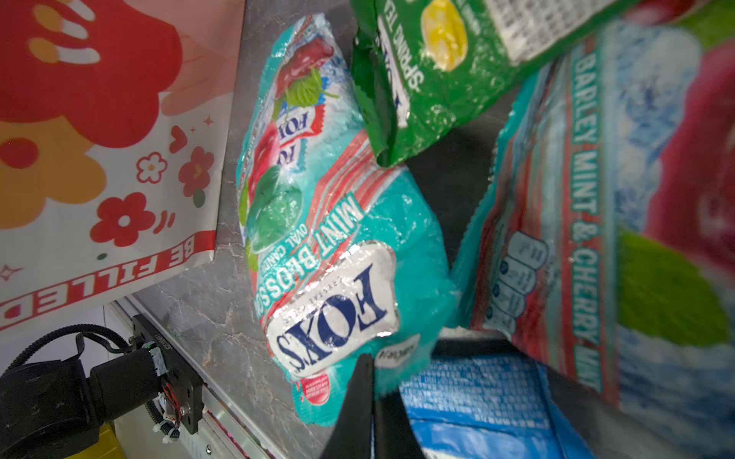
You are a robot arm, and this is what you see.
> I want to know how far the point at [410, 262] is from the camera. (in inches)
3.2 inches
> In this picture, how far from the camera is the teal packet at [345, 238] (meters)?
0.088 meters
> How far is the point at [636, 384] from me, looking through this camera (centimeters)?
6.6 centimeters
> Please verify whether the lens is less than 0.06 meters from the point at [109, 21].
no
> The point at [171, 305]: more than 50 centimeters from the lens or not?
no
